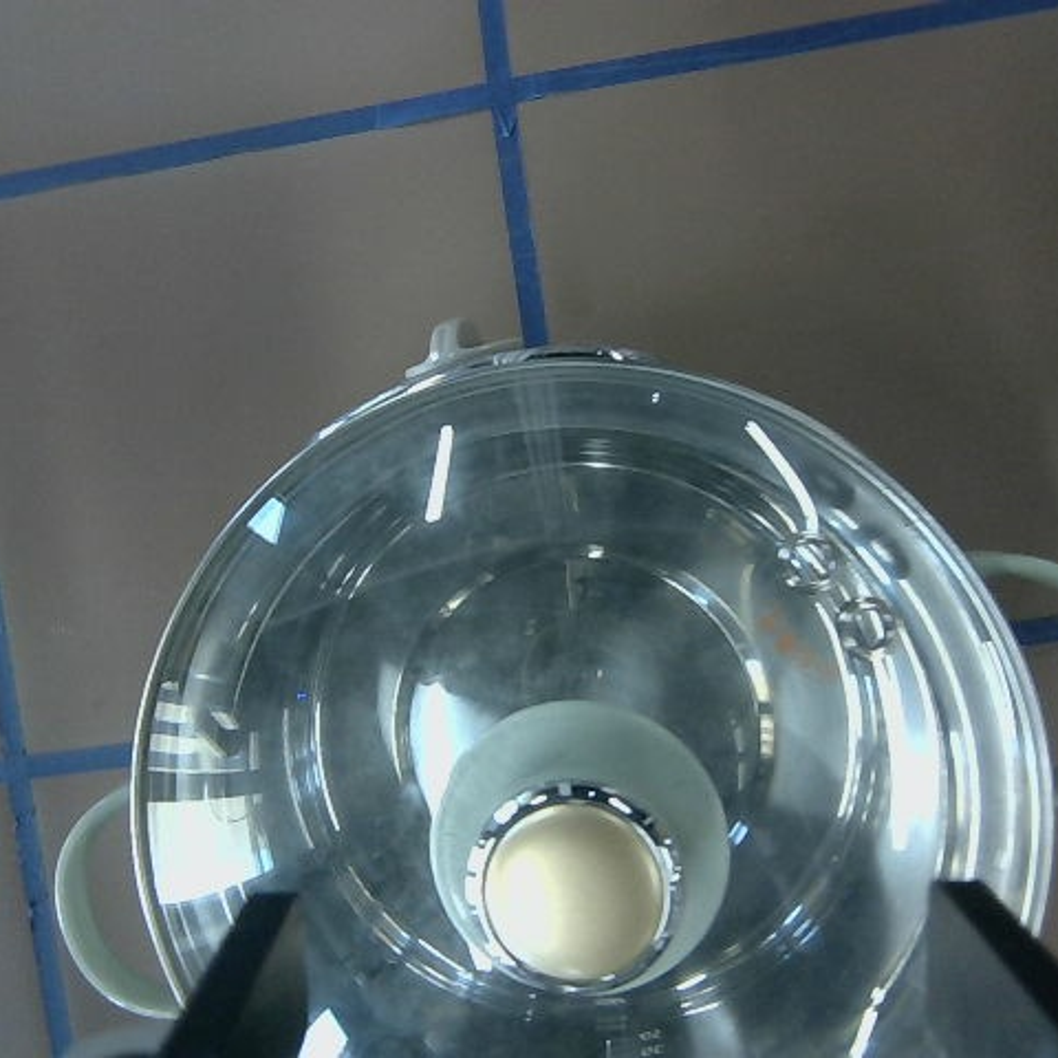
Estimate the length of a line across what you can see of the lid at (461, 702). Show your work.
Physical size ≈ 23.3 cm
Opposite edges: (146, 702), (1034, 702)
Size in pixels = 1034 - 146 = 888 px
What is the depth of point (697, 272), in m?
0.396
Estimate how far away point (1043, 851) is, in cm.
25.7
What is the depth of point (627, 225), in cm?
39.8
